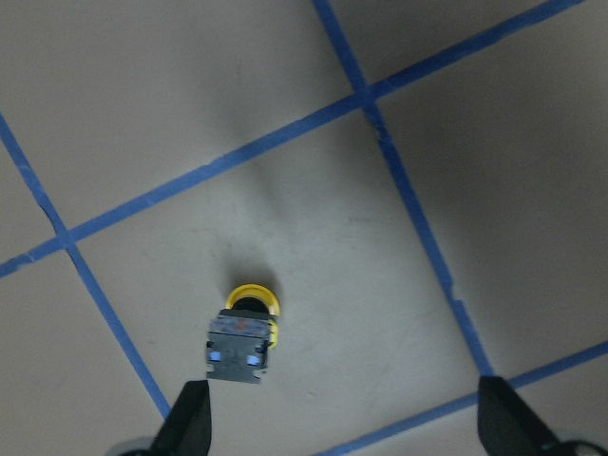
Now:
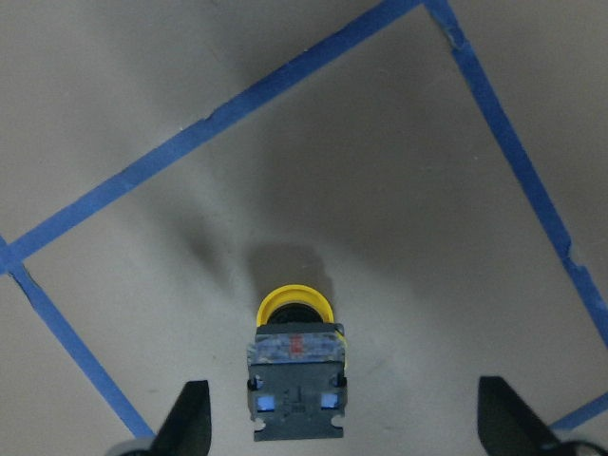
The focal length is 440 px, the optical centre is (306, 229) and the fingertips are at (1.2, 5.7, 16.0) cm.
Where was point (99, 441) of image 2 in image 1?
[111, 370]
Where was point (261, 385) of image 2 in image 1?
[213, 345]
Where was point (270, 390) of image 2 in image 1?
[218, 349]
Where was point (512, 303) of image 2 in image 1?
[407, 319]
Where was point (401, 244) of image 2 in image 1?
[331, 268]
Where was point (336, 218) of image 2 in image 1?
[288, 244]
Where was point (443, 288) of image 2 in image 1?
[359, 302]
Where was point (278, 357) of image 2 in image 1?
[226, 330]
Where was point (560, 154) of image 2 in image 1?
[449, 220]
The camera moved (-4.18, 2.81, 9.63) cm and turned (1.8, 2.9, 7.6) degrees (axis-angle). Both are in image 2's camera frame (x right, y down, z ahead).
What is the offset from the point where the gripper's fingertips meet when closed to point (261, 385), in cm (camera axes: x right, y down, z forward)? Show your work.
Match in image 1: (213, 345)
Lens distortion: small
Corrected for the turn = (213, 345) rotated by (-1.8, -2.9, -7.6) degrees = (206, 374)
Parallax in x = 206 - 261 = -55 px
Pixels from centre = 206 - 306 = -100 px
Depth = (focal length * move right - pixels from centre * move ahead) / parallax = (440 * (-4.18) - (-100) * 9.63) / (-55) = (-1839.2 - (-963)) / (-55) = -876.2 / (-55) = 15.9 cm
Right of the camera = (x - centre x) * depth / focal length = (261 - 306) * 15.9 / 440 = -1.6 cm
Down from the camera = (y - centre y) * depth / focal length = (385 - 229) * 15.9 / 440 = 5.6 cm
Offset = (right, down, depth) - fingertips = (-1.6, 5.6, 15.9) - (1.2, 5.7, 16.0) = (-2.8, -0.1, -0.1) cm
Between the fingers? maybe
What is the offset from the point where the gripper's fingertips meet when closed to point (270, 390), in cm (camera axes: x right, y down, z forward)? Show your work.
Match in image 1: (218, 349)
Lens distortion: small
Corrected for the turn = (218, 349) rotated by (-1.8, -2.9, -7.6) degrees = (212, 378)
Parallax in x = 212 - 270 = -58 px
Pixels from centre = 212 - 306 = -94 px
Depth = (focal length * move right - pixels from centre * move ahead) / parallax = (440 * (-4.18) - (-94) * 9.63) / (-58) = (-1839.2 - (-905.22)) / (-58) = -933.98 / (-58) = 16.1 cm
Right of the camera = (x - centre x) * depth / focal length = (270 - 306) * 16.1 / 440 = -1.3 cm
Down from the camera = (y - centre y) * depth / focal length = (390 - 229) * 16.1 / 440 = 5.9 cm
Offset = (right, down, depth) - fingertips = (-1.3, 5.9, 16.1) - (1.2, 5.7, 16.0) = (-2.5, 0.2, 0.1) cm
Between the fingers? maybe
